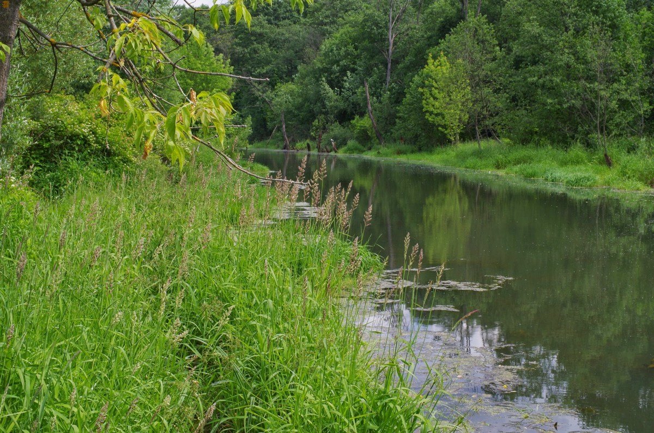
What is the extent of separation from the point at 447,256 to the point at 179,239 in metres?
5.08

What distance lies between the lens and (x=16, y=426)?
2.88m

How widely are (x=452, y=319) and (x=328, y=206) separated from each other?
218 cm

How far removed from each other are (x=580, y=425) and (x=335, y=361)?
6.15 ft

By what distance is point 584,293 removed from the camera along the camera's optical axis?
27.5 feet

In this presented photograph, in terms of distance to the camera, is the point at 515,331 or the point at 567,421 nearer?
the point at 567,421

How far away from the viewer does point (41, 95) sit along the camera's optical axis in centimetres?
1070

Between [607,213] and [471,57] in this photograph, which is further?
[471,57]

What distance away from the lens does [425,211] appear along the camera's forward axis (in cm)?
1584

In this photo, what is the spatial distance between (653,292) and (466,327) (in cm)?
324

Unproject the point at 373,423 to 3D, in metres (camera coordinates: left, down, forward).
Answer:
(-0.26, 1.16, 3.71)

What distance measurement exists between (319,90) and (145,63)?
5609 cm

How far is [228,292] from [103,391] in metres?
2.00

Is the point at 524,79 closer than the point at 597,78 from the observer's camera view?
No

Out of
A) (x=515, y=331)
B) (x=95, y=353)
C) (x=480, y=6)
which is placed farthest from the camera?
(x=480, y=6)

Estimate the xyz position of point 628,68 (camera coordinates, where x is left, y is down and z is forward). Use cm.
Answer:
(-1163, -571, 2558)

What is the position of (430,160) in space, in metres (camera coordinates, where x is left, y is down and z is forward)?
(-6.08, -3.25, 38.75)

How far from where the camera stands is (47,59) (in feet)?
39.2

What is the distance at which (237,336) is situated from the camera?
394 centimetres

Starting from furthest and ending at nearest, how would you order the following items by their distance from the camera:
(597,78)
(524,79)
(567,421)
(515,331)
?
(524,79) > (597,78) > (515,331) > (567,421)

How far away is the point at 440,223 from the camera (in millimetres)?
13953

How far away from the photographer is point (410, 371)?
4.05 metres

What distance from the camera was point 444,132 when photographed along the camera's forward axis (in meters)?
40.8
